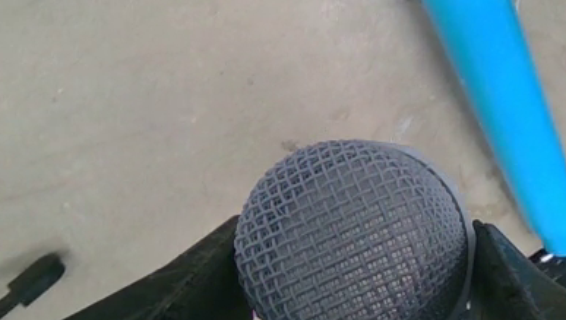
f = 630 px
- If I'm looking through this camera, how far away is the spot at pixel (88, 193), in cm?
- Measured from the camera, the spot at pixel (88, 193) is 28.5 cm away.
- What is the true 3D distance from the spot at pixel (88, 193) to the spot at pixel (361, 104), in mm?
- The 3D distance between the spot at pixel (88, 193) and the spot at pixel (361, 104) comes to 123 mm.
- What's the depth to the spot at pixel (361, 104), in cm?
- The estimated depth of the spot at pixel (361, 104) from the camera is 28.6 cm.
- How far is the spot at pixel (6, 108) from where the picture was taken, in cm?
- The z-distance from the camera to the spot at pixel (6, 108) is 26.2 cm.
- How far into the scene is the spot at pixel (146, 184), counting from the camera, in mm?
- Relative to the camera, the spot at pixel (146, 184) sits at a depth of 287 mm.
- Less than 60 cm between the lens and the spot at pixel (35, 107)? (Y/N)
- Y
